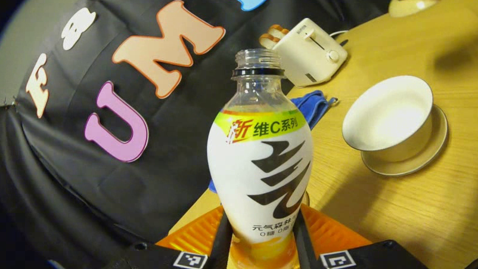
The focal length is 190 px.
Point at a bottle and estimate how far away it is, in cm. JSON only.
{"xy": [259, 136], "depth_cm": 8.3}
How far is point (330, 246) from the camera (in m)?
0.078
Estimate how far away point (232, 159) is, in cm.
8.5
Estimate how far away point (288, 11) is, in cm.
63.3
